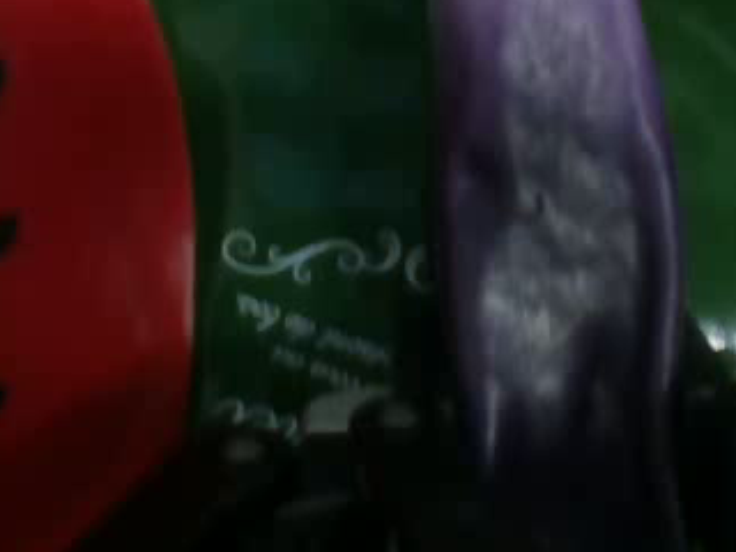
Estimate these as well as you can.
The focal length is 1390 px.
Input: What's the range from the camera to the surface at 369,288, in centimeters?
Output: 20.0 centimeters
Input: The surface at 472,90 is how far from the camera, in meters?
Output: 0.165 meters
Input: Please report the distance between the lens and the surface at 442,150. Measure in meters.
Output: 0.168 meters
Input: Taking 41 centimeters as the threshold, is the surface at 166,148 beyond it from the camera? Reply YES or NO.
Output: NO
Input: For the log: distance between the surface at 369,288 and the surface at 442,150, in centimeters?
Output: 3.8 centimeters
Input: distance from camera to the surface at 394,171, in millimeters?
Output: 200 millimeters
